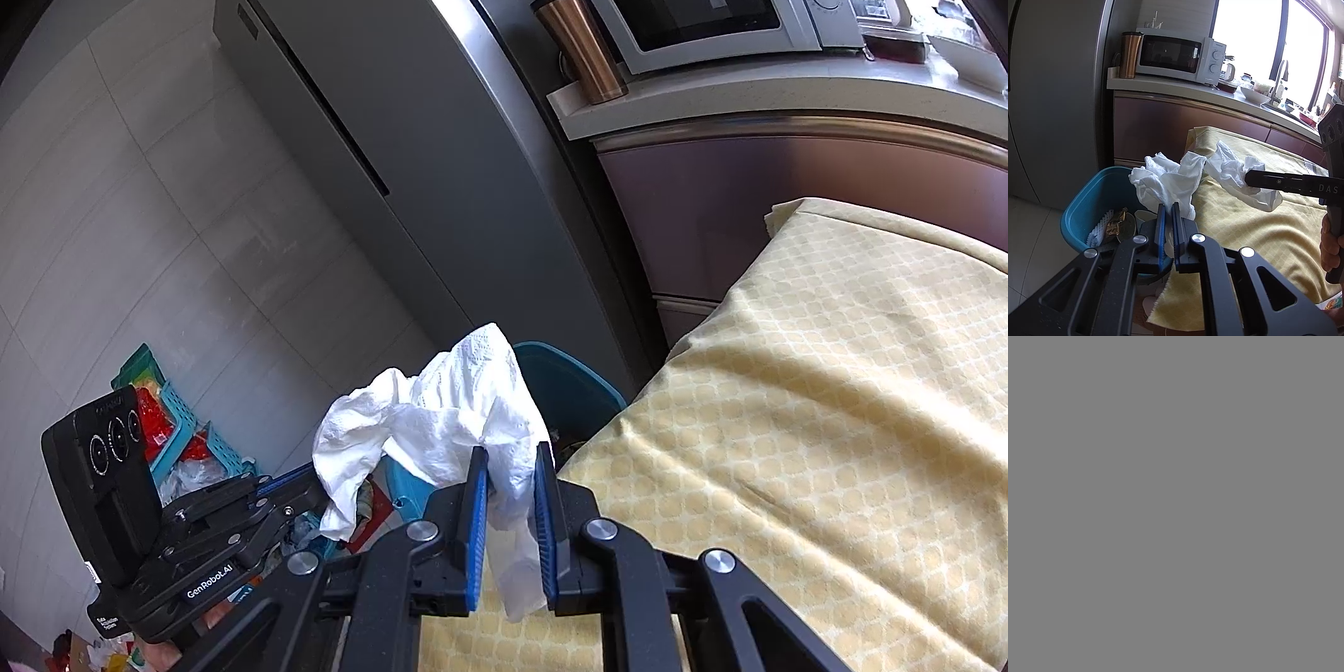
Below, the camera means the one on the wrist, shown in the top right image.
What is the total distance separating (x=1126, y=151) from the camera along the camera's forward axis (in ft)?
2.308

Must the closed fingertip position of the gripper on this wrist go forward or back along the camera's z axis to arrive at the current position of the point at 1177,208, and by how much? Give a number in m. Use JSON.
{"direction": "back", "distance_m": 0.021}

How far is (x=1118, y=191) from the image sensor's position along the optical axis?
1.115 ft

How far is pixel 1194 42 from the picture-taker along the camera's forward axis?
22.05 inches

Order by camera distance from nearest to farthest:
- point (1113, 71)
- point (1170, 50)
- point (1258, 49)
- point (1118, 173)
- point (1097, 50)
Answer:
point (1118, 173) → point (1097, 50) → point (1113, 71) → point (1170, 50) → point (1258, 49)

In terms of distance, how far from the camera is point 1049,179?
0.644 metres

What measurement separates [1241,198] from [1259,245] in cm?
7.9

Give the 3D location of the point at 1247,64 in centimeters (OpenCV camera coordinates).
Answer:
(60.8, -85.6, 102.1)

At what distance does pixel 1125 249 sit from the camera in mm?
71

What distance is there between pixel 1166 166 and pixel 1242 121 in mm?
596

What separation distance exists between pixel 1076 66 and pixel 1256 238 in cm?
64.2

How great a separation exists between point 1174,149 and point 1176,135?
0.220 ft

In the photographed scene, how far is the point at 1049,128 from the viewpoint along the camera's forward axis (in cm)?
48.5

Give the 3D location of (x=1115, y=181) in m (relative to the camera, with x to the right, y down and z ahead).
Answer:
(-0.131, 0.028, 0.326)

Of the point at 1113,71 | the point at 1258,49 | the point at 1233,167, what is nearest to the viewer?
the point at 1233,167

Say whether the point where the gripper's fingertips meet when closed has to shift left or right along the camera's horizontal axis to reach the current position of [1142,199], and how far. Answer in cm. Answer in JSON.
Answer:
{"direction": "left", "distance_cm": 2.0}

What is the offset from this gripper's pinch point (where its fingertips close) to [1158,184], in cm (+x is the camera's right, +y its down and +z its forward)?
(-0.7, -2.1, 0.0)

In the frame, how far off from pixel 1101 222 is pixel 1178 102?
19.41 inches

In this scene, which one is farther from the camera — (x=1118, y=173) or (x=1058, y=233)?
(x=1058, y=233)

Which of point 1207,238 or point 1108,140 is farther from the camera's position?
point 1108,140

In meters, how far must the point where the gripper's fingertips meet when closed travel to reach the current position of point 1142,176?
0.037

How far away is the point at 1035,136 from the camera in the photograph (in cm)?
49.3

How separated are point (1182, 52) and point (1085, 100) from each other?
484 mm

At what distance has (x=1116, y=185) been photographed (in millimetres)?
331

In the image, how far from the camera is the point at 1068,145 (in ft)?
1.789

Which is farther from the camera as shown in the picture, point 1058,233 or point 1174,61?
point 1058,233

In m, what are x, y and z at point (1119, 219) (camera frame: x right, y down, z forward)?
(-0.122, 0.112, 0.319)
